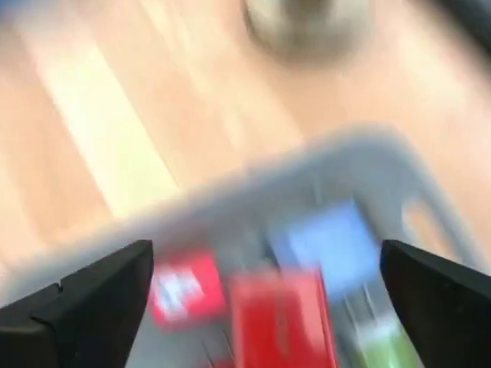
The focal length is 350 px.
> With a gradient filter shading the upper part of the frame, which of the red plug block located at (281, 326) or the blue block located at (327, 242) receives heavier shading?
the blue block
> Reading the photo left to right like a line of English text, do you come to the blue block located at (327, 242) after or before the photo's centre?
after
> Splitting the photo into two halves along a vertical line through the gripper, is the blue block located at (327, 242) missing from the left or right part?
left
> If the photo were a map with north at the top, would the red plug block located at (281, 326) be north of the blue block located at (327, 242)?
no
